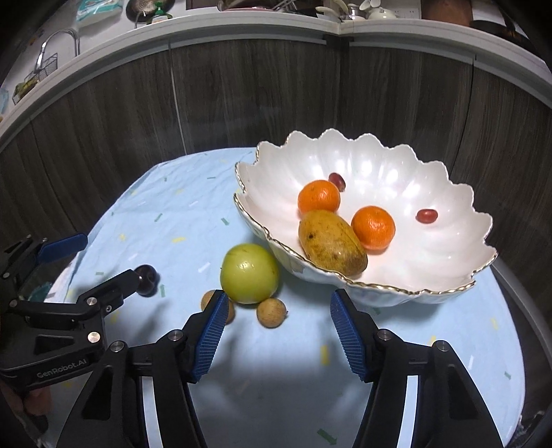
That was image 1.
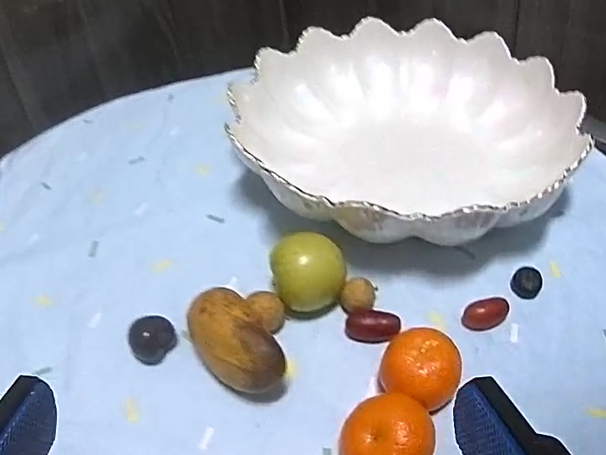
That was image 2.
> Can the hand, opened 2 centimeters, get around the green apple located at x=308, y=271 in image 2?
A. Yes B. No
B
